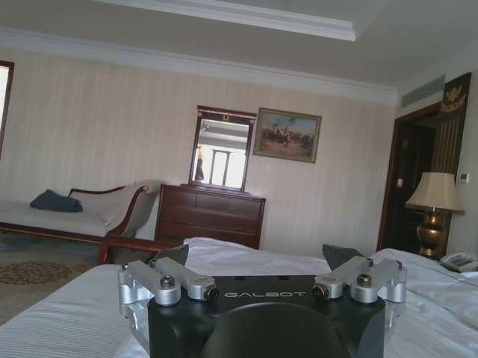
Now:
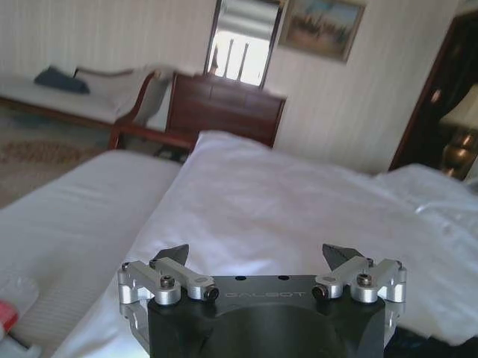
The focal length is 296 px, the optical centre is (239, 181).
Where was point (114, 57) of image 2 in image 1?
[107, 176]
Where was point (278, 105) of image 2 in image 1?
[259, 205]
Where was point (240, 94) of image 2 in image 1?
[223, 198]
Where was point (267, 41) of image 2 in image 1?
[244, 150]
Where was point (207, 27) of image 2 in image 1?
[190, 142]
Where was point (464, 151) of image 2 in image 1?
[435, 229]
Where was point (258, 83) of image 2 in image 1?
[239, 187]
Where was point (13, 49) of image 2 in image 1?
[14, 178]
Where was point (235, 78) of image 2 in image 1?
[219, 184]
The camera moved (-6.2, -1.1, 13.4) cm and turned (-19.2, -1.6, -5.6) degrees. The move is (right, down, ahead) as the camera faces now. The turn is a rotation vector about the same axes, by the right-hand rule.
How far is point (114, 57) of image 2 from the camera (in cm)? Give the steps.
Match in image 1: (107, 176)
Lens distortion: small
Corrected for the turn = (107, 176) rotated by (19.2, 1.6, 5.6) degrees = (114, 59)
Shift in y = 59 - 57 = 2 px, too small to triangulate
Estimated depth ≈ 319.5 cm
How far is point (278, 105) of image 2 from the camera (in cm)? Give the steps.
Match in image 1: (259, 205)
Lens distortion: small
Corrected for the turn = (259, 205) rotated by (19.2, 1.6, 5.6) degrees = (271, 107)
Shift in x = 271 - 278 = -7 px, too small to triangulate
Estimated depth ≈ 292.6 cm
